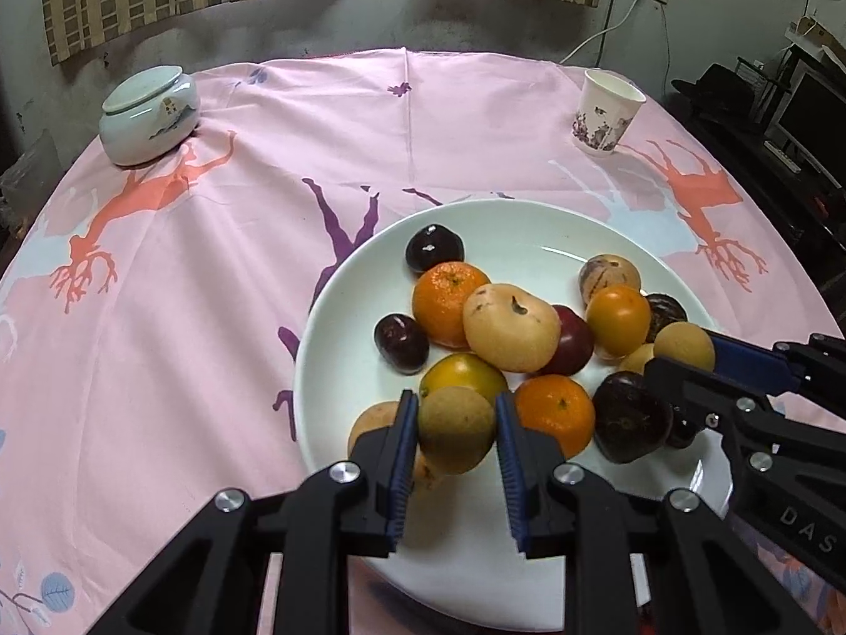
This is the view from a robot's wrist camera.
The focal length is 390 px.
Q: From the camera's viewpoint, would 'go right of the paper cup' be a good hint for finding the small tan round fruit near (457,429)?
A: no
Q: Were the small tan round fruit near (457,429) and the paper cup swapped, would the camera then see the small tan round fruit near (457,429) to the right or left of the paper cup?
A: right
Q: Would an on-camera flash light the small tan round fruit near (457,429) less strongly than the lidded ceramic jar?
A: no
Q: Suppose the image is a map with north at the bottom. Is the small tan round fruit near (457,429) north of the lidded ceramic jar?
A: yes
